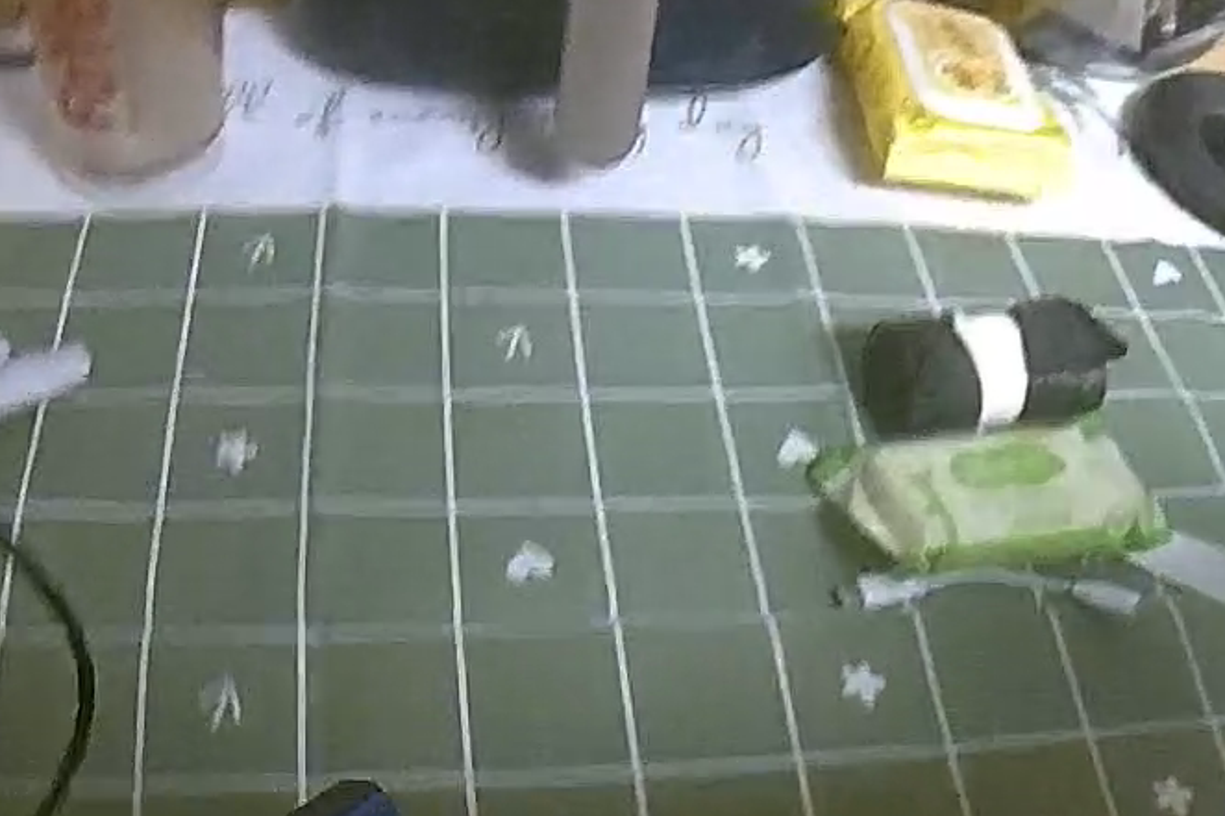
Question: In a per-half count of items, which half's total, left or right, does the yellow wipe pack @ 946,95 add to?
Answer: right

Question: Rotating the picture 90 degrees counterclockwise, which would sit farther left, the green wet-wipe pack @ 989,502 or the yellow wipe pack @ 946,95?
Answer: the yellow wipe pack

